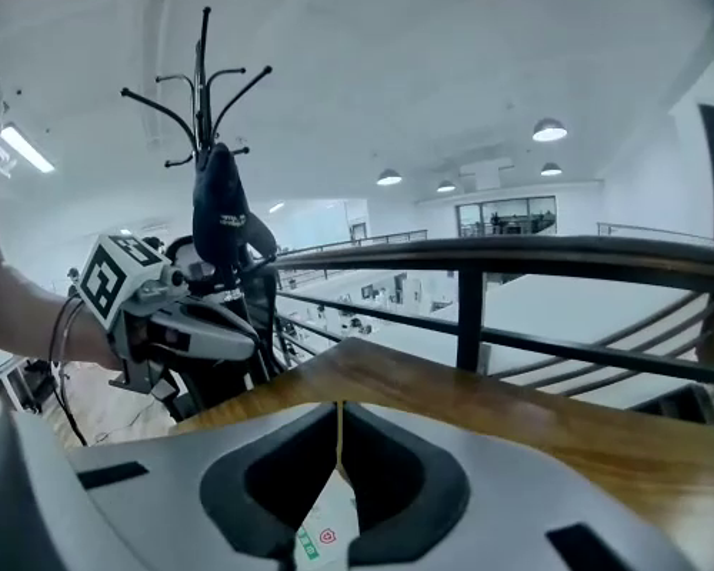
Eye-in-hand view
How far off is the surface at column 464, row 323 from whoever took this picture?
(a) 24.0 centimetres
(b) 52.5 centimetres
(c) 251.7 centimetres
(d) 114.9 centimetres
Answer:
(b) 52.5 centimetres
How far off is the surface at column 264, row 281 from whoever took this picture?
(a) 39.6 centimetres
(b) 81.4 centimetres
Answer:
(b) 81.4 centimetres
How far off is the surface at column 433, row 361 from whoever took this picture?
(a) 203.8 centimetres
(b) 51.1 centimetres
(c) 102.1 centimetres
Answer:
(b) 51.1 centimetres
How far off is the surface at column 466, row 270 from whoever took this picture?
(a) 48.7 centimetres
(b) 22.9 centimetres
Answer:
(a) 48.7 centimetres
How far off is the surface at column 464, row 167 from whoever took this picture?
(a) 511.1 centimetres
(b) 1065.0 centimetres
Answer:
(a) 511.1 centimetres
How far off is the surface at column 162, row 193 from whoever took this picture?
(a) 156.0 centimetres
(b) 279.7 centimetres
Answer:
(b) 279.7 centimetres
